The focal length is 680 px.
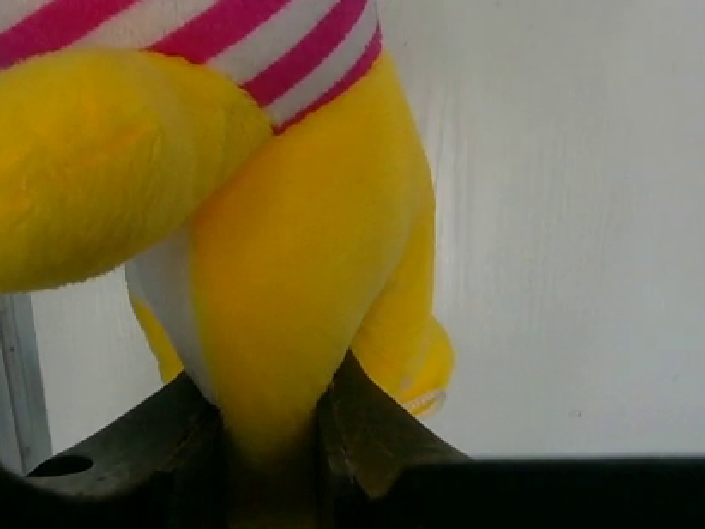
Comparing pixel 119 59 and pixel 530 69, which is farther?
pixel 530 69

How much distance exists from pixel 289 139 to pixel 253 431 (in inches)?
1.77

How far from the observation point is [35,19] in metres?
0.09

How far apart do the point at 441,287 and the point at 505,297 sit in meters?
0.03

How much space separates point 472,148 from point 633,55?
0.07 metres

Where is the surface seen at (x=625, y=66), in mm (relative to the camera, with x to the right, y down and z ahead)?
(104, -76, 265)

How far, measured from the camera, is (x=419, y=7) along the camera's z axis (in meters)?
0.25

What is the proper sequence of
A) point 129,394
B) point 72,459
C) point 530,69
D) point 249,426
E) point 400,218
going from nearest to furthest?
point 72,459
point 249,426
point 400,218
point 530,69
point 129,394

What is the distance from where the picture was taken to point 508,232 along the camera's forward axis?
0.28 m

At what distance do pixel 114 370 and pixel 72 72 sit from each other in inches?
9.53

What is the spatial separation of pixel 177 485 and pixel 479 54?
22.9 cm

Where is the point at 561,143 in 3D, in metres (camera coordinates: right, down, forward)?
(0.083, -0.048, 0.273)

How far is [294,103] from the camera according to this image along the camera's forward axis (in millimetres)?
106

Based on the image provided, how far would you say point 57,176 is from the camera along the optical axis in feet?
0.23

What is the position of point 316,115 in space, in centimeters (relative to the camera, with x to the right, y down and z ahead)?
(-0.6, -2.4, 10.9)

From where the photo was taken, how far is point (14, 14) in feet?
0.28

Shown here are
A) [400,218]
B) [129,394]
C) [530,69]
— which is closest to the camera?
[400,218]

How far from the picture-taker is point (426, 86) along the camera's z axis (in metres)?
0.26

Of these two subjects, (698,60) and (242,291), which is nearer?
(242,291)

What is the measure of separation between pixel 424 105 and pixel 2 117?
211 mm

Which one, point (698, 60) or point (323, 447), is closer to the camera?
point (323, 447)

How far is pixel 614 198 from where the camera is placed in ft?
0.92

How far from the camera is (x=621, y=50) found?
0.862ft
